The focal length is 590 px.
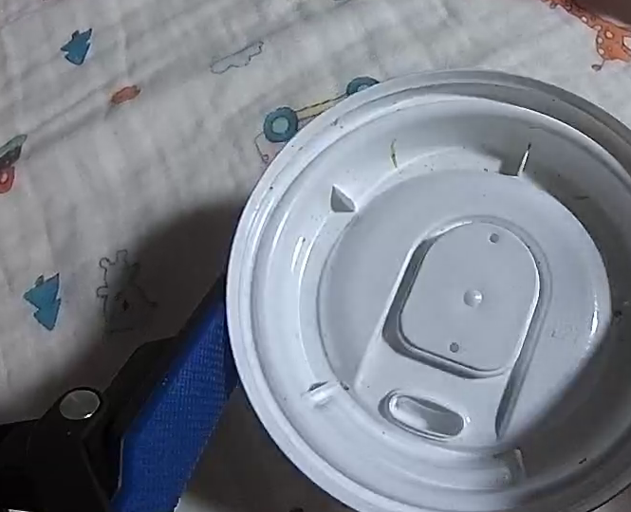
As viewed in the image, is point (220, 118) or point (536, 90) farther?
point (220, 118)

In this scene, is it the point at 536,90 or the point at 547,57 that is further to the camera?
the point at 547,57

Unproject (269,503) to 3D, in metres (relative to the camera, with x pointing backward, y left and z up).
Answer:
(-0.158, 0.017, -0.071)

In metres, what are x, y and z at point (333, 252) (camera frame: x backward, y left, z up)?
(-0.123, -0.004, 0.001)

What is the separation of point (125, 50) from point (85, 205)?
2.63 inches

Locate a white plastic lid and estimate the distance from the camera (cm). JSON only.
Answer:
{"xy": [467, 298], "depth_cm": 11.5}

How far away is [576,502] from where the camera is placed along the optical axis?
93 mm

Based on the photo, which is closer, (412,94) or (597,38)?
(412,94)

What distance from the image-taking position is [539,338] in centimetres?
11.0

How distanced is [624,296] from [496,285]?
0.088 ft

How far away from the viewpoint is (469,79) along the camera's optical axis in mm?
118

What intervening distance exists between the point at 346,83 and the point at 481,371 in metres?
0.123

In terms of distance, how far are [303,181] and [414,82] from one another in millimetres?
32

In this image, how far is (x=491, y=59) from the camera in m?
0.194

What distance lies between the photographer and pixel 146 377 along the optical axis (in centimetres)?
9.4

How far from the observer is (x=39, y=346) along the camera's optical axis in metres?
0.183

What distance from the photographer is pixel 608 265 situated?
0.365 feet

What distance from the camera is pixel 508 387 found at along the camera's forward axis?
0.109 meters
